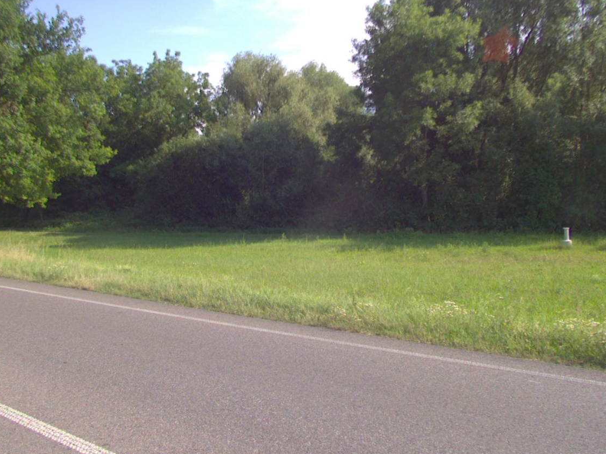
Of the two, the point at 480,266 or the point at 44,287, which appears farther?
the point at 480,266

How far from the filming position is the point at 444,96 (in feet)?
106

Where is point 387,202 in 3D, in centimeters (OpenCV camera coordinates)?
(557, -164, 3681)

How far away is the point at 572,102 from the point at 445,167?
44.6ft

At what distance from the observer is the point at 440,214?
116 ft

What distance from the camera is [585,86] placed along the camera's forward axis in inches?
1521

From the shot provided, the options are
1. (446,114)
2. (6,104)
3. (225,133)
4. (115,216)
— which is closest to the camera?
(6,104)

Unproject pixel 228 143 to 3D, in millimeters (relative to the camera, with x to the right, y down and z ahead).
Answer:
(-5771, -6291, 41362)

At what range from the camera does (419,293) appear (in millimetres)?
12672

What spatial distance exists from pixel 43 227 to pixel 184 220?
798 inches

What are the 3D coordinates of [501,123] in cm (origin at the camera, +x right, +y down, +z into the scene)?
(1261, -646, 3564)

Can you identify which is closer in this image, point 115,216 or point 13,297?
point 13,297

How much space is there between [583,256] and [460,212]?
17940mm

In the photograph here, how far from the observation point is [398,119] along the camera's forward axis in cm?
3271

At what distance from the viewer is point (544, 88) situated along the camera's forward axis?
3852 cm

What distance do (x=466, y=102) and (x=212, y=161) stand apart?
61.5 feet

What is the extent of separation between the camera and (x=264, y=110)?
174ft

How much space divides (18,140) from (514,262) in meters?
21.7

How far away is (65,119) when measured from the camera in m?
27.8

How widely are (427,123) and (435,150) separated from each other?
349 cm

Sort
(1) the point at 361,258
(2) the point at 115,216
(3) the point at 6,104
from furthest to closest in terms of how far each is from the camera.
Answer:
(2) the point at 115,216 > (3) the point at 6,104 > (1) the point at 361,258

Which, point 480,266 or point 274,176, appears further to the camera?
point 274,176

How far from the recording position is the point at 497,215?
34.0 m
